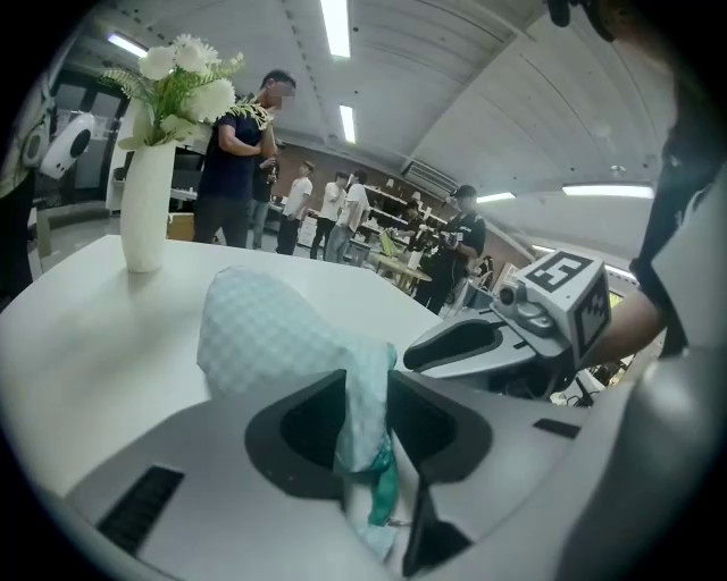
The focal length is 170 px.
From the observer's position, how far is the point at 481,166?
95.78 inches

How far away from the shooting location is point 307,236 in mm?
3882

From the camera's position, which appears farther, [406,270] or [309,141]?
[309,141]

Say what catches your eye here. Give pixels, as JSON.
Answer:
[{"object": "pouch", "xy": [273, 335]}]

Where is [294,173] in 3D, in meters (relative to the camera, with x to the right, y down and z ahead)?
(-1.818, -2.973, 3.674)

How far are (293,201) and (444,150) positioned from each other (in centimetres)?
281.8

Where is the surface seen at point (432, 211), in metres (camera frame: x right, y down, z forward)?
(1.724, -2.064, 4.122)

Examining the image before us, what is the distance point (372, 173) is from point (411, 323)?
4640 millimetres

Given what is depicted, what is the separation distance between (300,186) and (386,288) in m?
2.526

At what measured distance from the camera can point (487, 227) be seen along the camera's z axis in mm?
4225

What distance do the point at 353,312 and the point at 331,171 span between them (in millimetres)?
4672

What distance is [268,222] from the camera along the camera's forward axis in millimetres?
3736

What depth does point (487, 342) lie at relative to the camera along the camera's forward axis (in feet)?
0.485

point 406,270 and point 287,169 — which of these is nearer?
point 406,270

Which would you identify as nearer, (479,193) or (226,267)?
(226,267)

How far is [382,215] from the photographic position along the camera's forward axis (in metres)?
3.976

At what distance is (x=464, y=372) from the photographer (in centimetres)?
11.1

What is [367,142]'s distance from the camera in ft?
10.212
